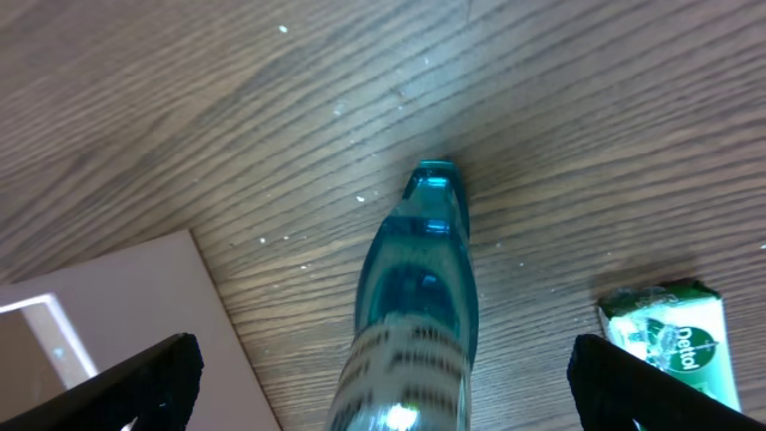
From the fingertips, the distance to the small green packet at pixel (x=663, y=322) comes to 190 millimeters.
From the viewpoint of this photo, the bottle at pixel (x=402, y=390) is 78 millimeters away.
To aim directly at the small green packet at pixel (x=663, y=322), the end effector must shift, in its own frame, down.
